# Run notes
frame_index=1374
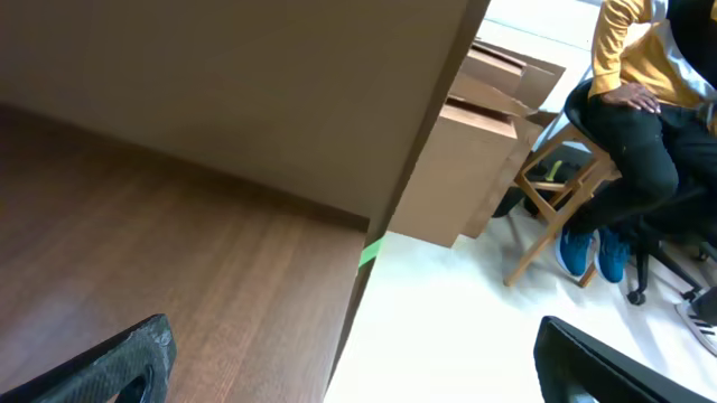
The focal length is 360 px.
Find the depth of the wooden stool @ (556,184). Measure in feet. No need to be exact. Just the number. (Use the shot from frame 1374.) 6
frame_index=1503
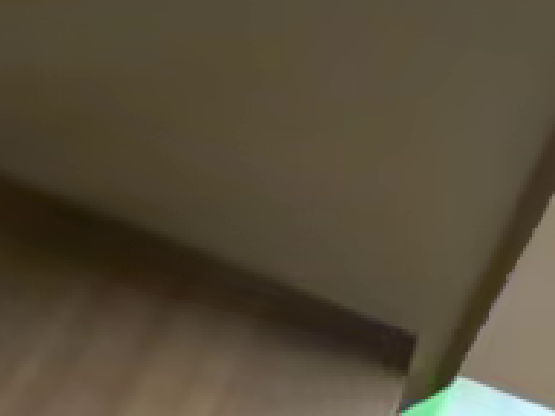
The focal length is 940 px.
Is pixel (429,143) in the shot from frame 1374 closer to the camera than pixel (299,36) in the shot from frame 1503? No
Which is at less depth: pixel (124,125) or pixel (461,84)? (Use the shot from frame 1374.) pixel (124,125)
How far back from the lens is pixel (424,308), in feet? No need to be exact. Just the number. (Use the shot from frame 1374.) 5
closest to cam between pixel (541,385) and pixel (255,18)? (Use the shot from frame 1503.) pixel (255,18)
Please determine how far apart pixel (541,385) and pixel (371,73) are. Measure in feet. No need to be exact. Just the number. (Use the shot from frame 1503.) 5
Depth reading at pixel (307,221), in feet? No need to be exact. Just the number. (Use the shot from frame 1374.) 2
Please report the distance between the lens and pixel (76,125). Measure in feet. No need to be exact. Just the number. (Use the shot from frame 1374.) 2
